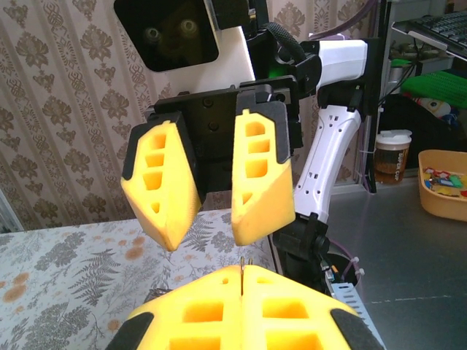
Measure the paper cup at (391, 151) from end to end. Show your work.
True size ≈ 14.4 cm
Edge pixels: (389, 183), (394, 130)
Apparent size = √((394 - 389)² + (183 - 130)²) = 53 px
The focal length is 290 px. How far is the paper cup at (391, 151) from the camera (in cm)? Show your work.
Distance from the camera = focal length · true size / apparent size = 290 · 14.4 / 53 = 78.8 cm
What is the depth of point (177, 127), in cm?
15.4
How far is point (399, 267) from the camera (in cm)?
53.7
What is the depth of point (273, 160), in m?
0.12
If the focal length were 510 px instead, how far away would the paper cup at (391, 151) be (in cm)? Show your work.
Distance from the camera = focal length · true size / apparent size = 510 · 14.4 / 53 = 138.6 cm
